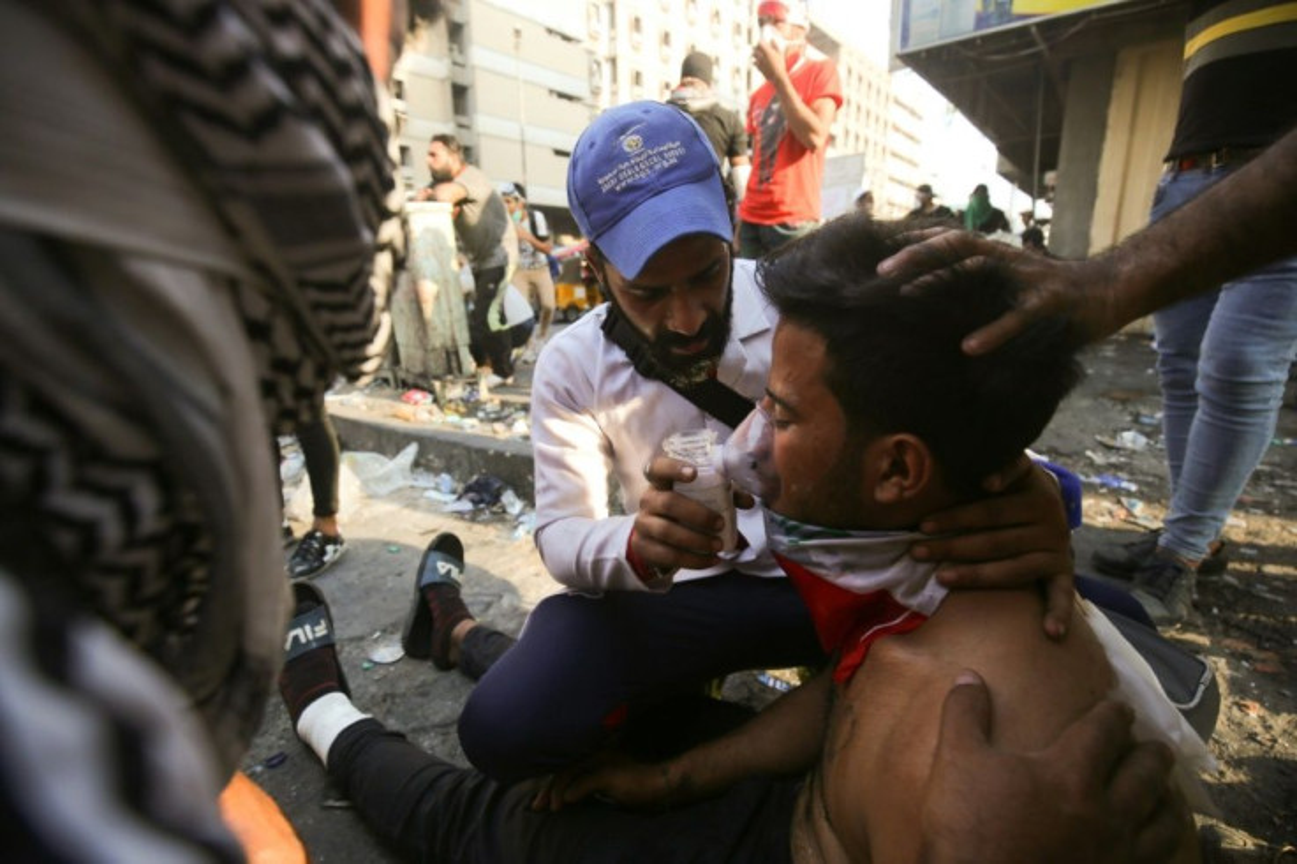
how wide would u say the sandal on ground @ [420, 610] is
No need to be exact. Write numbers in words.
Nine centimetres.
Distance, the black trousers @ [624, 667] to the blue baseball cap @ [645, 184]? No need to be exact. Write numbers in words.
Sixty-four centimetres.
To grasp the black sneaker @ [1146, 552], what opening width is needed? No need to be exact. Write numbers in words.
Nine centimetres.
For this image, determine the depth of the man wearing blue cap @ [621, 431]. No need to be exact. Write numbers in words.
One hundred seventeen centimetres.
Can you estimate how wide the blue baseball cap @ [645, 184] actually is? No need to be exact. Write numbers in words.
Twenty centimetres.
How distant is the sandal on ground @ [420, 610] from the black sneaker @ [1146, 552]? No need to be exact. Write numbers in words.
One hundred thirty-five centimetres.
